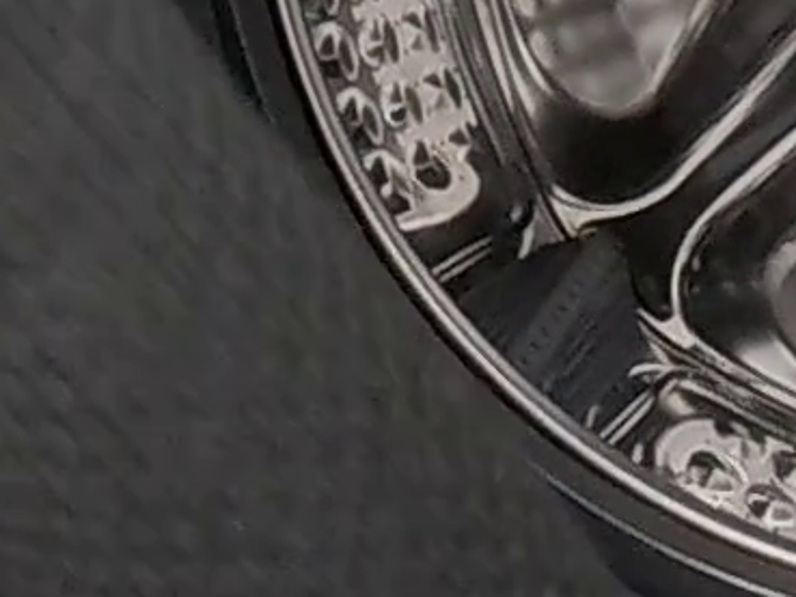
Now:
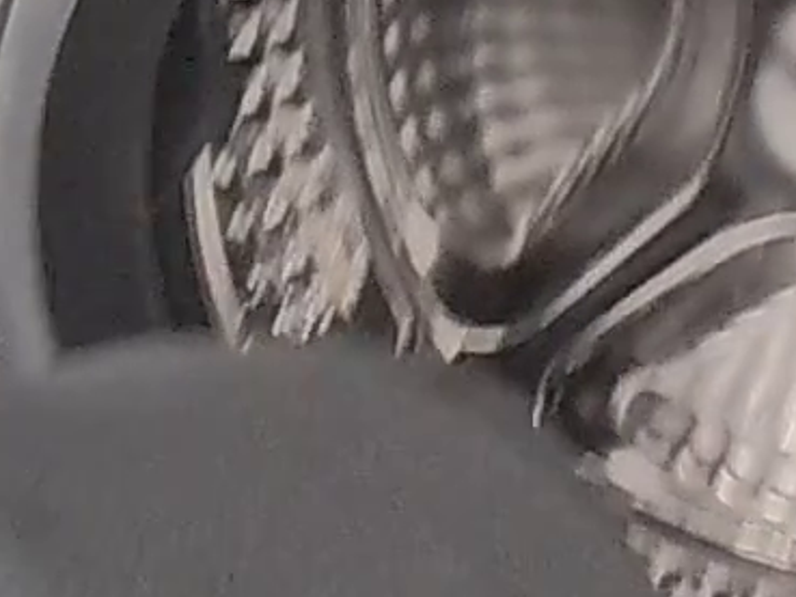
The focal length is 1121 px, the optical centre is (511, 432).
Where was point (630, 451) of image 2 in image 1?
[788, 344]
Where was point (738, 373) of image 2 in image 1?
out of view
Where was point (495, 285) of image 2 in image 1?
[621, 142]
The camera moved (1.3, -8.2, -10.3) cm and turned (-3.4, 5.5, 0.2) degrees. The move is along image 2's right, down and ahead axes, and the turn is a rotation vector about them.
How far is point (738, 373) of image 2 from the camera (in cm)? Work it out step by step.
In image 1: out of view, so can't triangulate
Depth by eye ~ 54.4 cm
